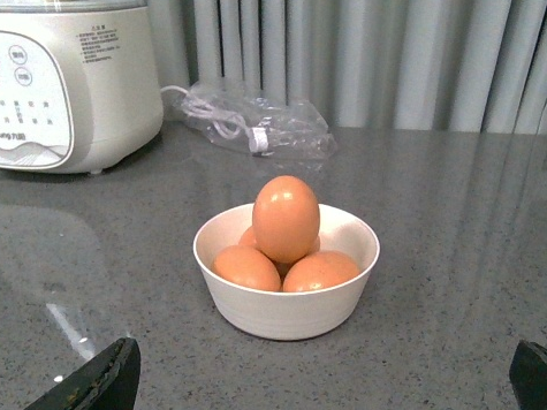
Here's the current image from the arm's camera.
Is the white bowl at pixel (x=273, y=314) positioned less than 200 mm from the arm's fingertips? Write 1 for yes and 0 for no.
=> 1
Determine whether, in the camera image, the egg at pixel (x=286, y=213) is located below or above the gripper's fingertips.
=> above
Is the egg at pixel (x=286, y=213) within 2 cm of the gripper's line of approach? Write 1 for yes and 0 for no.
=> 0
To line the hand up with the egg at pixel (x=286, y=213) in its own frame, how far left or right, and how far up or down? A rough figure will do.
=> 1 cm left; 5 cm down
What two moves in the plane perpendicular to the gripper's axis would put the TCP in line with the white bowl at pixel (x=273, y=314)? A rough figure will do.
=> 1 cm left; 9 cm down
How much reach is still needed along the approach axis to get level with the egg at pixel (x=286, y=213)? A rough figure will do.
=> 18 cm
